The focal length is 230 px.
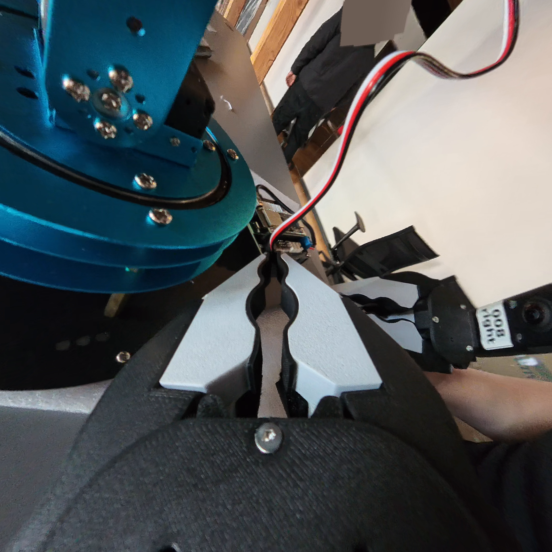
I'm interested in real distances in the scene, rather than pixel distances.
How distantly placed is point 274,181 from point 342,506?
1.169 feet

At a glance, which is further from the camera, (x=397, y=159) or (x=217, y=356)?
(x=397, y=159)

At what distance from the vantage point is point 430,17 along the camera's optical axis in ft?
13.470

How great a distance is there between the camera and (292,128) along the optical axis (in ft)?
8.313

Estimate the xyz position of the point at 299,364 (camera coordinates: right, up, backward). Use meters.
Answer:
(0.007, -0.027, -0.070)

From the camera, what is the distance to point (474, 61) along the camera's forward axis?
6.792ft

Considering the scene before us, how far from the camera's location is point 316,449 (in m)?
0.048

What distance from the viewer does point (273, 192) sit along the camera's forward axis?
1.023 feet

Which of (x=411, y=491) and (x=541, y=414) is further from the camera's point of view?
(x=541, y=414)

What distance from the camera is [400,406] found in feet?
0.194

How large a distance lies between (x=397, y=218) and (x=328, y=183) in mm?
2596

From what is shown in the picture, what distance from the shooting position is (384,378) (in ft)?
0.216

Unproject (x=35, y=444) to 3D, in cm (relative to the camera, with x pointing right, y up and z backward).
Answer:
(-8.7, -6.1, -8.4)

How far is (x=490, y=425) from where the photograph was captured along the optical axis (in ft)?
0.894

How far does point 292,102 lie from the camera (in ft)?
7.450

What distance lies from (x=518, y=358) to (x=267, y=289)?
7.288ft

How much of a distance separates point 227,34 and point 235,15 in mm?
4372

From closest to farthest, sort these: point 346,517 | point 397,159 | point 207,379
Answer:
point 346,517
point 207,379
point 397,159

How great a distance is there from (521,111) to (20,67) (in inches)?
111.21

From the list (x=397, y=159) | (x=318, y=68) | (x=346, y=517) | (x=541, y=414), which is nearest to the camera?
(x=346, y=517)

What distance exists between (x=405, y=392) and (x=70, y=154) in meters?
0.111

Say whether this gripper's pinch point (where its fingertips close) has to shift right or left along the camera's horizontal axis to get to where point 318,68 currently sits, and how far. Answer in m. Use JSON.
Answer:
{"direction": "right", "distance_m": 0.367}

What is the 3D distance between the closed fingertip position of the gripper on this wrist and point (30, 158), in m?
0.114

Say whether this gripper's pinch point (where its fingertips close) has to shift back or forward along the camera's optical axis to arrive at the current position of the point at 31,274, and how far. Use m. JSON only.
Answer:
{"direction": "back", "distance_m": 0.086}

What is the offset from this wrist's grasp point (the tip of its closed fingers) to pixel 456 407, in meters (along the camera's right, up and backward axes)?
(0.216, -0.171, -0.124)

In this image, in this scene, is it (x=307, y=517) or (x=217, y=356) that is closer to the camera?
(x=307, y=517)

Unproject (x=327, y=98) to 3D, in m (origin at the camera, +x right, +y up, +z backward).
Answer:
(0.482, 1.666, -2.177)
